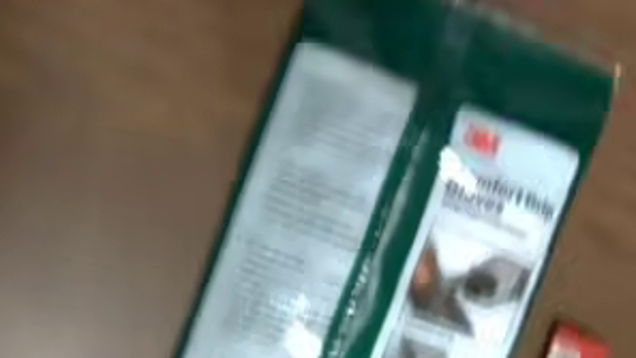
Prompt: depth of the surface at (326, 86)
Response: 27.7 cm.

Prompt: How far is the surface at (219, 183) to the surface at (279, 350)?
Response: 7.0 cm.

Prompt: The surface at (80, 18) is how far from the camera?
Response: 26.8 cm.

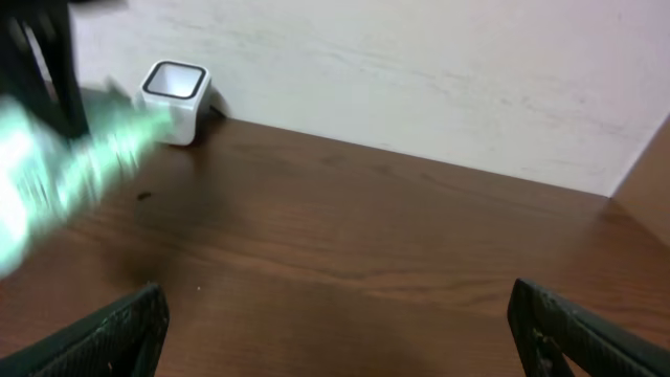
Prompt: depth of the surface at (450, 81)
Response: 55.7 cm.

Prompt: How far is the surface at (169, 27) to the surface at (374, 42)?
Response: 32.7 cm.

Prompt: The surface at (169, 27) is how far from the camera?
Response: 53.7 cm.

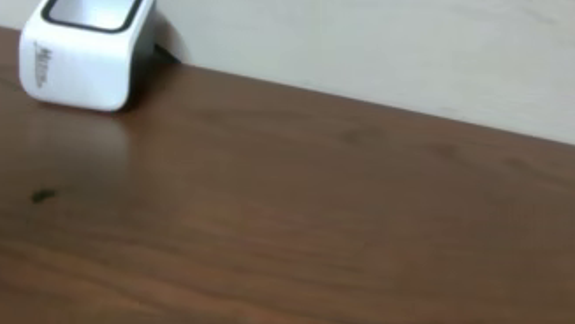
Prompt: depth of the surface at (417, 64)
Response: 58.7 cm.

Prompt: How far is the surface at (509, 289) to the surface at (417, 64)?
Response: 28.7 cm.

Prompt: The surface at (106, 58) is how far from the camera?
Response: 48.8 cm.

